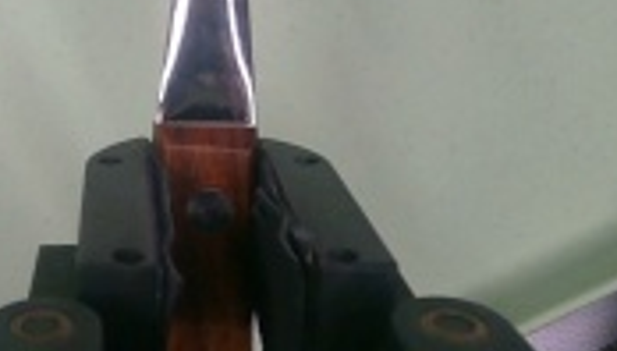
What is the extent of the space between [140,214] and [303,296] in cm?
2.0

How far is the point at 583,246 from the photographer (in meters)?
0.19

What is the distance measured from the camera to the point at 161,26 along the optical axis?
0.16 meters

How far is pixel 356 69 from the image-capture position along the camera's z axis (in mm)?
175

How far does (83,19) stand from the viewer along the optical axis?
0.526ft

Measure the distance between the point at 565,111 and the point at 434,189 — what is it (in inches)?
1.30

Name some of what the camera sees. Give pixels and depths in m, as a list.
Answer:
- fork [203, 86]: 0.096 m

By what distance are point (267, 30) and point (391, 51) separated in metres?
0.03

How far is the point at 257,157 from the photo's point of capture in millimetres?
100

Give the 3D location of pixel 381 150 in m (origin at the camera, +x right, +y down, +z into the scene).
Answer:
(0.015, -0.006, 0.179)

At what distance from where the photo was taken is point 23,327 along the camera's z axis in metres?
0.07

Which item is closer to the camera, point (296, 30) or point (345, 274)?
point (345, 274)

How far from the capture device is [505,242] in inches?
7.42

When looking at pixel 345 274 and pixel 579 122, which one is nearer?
pixel 345 274

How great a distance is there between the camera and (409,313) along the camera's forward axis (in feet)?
0.26

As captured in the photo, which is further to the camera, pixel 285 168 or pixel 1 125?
pixel 1 125

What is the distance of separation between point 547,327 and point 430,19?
78mm

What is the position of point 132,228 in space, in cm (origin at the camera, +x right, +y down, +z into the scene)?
(-1.9, 0.6, 8.0)
